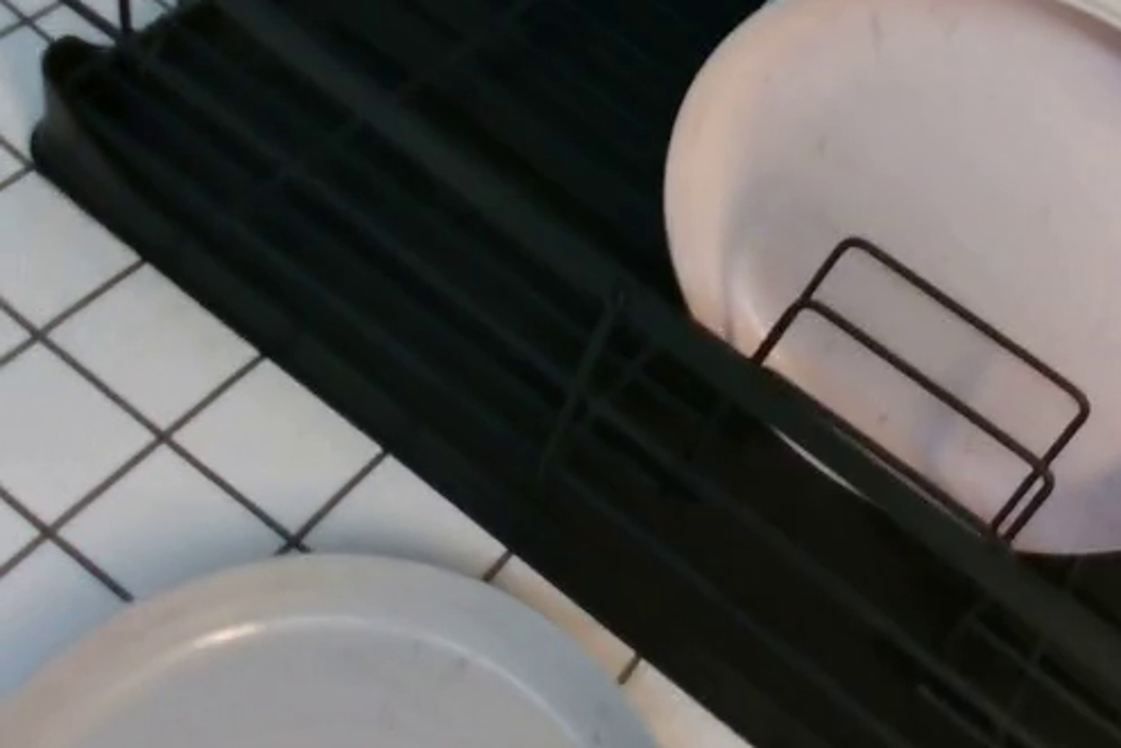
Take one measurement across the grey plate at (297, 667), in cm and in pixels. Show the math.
Physical size ≈ 14.2 cm
Edges: (60, 655), (585, 655)
Size in pixels = 585 - 60 = 525 px
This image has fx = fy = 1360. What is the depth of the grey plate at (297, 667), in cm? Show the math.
Depth = focal length * physical size / size in pixels = 1360 * 14.2 / 525 = 36.8 cm
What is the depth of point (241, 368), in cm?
43.1
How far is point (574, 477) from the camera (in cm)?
42.1
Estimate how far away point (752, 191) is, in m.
0.406
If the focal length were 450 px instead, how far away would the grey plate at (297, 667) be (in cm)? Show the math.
Depth = focal length * physical size / size in pixels = 450 * 14.2 / 525 = 12.2 cm
